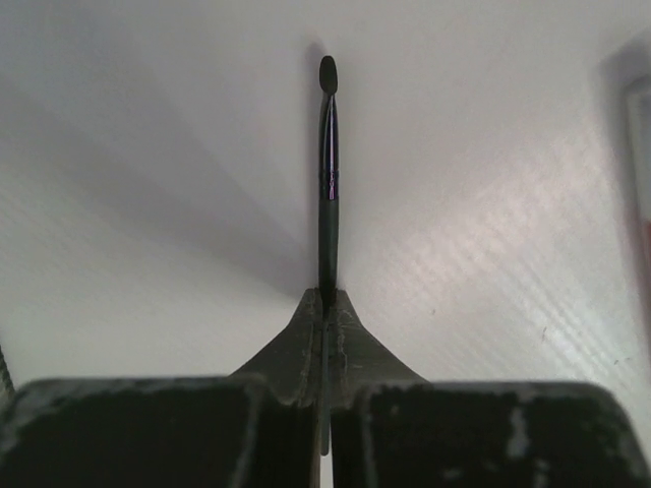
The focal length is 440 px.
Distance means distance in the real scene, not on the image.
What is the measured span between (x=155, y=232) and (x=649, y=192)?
14.4cm

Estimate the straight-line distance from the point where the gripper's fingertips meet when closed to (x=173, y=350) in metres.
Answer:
0.064

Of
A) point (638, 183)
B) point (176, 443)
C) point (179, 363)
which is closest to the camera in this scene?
point (176, 443)

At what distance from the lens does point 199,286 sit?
149 mm

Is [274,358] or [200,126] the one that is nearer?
[274,358]

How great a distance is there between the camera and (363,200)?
0.131 metres

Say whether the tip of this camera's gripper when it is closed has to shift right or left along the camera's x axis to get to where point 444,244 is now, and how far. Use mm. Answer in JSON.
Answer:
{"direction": "right", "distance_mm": 37}

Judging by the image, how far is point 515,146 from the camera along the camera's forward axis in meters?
0.121

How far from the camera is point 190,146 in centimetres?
12.3

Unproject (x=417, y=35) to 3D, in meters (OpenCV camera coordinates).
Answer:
(0.023, -0.051, 0.107)

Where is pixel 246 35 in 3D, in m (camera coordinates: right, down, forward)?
(-0.019, -0.051, 0.108)

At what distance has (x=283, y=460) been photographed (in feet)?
0.159

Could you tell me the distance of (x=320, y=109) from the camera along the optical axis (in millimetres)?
116

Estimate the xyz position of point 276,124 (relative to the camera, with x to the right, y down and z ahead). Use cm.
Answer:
(-1.3, -3.2, 11.9)

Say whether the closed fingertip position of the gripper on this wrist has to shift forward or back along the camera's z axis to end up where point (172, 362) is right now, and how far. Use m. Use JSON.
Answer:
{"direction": "forward", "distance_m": 0.019}

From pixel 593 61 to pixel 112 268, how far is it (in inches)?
6.04

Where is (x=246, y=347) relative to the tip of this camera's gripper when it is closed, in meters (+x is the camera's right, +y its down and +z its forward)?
(-0.030, 0.020, 0.014)

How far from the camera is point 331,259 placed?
13.8cm

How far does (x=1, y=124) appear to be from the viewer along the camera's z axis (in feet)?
0.396

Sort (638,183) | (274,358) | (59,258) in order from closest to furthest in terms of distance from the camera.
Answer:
(274,358) → (638,183) → (59,258)

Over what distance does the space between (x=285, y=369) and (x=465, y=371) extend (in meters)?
0.111

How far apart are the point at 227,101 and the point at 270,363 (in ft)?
0.231

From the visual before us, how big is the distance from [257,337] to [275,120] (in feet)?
0.263

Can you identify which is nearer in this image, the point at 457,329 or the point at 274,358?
the point at 274,358

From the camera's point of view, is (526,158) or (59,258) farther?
(59,258)

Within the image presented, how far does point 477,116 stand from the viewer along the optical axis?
4.59 inches

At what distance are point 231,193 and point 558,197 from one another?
0.098 m
